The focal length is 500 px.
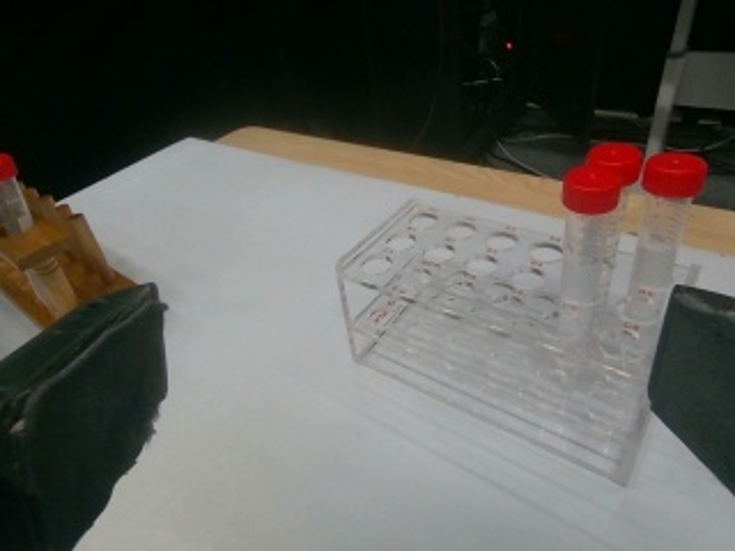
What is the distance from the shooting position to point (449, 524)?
22.1 cm

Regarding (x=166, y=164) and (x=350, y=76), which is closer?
(x=166, y=164)

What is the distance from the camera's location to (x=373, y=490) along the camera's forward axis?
0.781 ft

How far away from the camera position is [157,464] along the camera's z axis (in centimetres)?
26.2

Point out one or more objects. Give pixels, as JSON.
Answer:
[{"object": "clear rack", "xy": [490, 334]}]

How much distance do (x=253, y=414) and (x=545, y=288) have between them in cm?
17.1

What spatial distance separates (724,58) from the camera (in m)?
1.339

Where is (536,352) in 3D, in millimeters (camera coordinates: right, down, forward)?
(70, 32, 210)

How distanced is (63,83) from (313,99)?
78.5 cm

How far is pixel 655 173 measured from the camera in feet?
0.634

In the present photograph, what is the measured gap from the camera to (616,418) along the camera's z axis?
241 millimetres

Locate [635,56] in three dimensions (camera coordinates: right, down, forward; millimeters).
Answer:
(987, -811, 1855)

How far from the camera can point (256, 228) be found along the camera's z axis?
0.447 meters

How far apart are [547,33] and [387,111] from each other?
696mm

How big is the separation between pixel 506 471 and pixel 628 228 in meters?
0.261

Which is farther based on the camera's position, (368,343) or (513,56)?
(513,56)

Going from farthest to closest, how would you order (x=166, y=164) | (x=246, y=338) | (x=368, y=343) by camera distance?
(x=166, y=164)
(x=246, y=338)
(x=368, y=343)

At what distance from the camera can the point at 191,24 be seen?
131.4 centimetres
